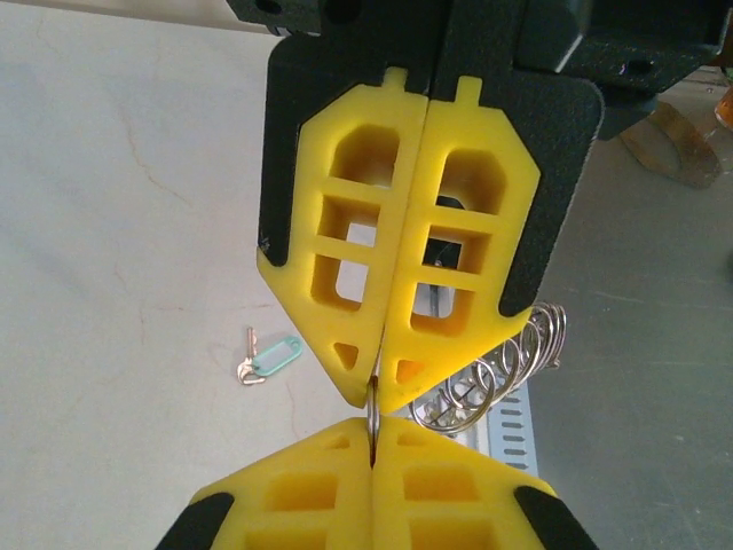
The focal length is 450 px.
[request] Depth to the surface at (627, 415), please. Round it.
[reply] 40 centimetres or so.
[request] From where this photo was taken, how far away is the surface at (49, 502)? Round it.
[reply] The camera is 33 centimetres from the surface at (49, 502).
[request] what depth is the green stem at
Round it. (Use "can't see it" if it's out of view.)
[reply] can't see it
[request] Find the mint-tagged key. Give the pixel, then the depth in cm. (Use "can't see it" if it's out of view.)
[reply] (272, 359), 40 centimetres
